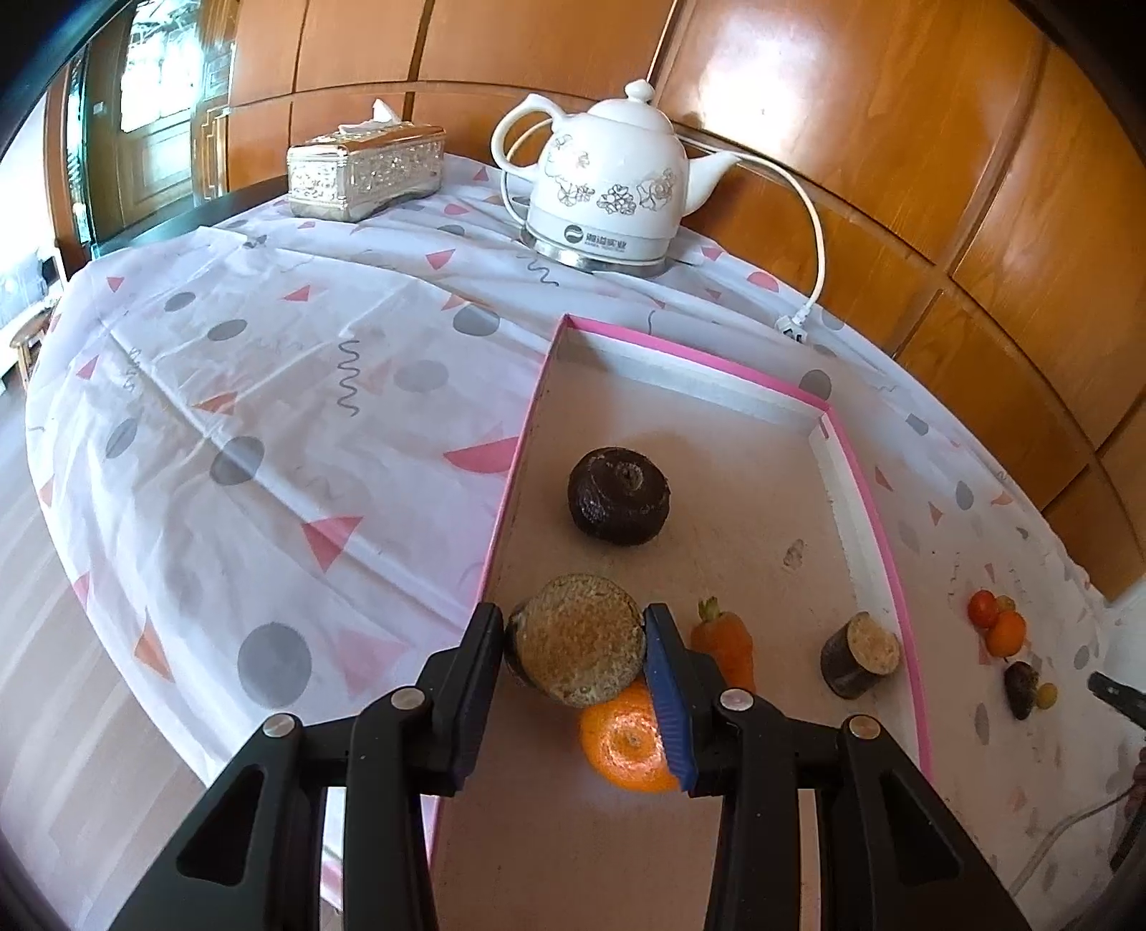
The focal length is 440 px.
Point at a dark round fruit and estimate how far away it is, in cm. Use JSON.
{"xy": [618, 495], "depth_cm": 17.0}
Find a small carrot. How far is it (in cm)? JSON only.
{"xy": [722, 634], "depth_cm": 14.8}
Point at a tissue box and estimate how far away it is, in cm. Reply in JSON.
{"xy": [348, 172], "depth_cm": 31.8}
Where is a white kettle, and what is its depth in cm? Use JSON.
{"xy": [614, 179], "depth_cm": 30.0}
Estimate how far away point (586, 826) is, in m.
0.113
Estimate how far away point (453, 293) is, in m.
0.275
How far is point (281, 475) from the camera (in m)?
0.167
